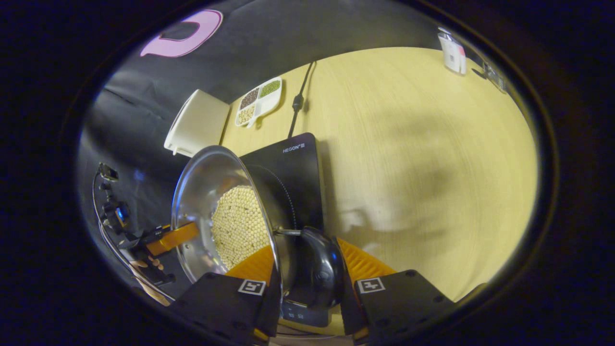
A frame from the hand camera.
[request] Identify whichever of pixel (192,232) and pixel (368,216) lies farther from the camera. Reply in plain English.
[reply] Of pixel (192,232) and pixel (368,216), the one sitting further away is pixel (192,232).
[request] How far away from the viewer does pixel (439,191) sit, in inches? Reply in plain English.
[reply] The range from the camera to pixel (439,191) is 5.9 inches.
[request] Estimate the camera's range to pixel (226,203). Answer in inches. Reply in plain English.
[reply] Measured from the camera, pixel (226,203) is 9.5 inches away.
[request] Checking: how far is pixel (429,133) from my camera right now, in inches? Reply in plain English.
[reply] The distance from the camera to pixel (429,133) is 6.7 inches.
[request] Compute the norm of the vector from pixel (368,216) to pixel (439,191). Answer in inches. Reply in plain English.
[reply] Going straight from pixel (368,216) to pixel (439,191) covers 4.4 inches.
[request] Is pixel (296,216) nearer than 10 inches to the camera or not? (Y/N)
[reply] Y
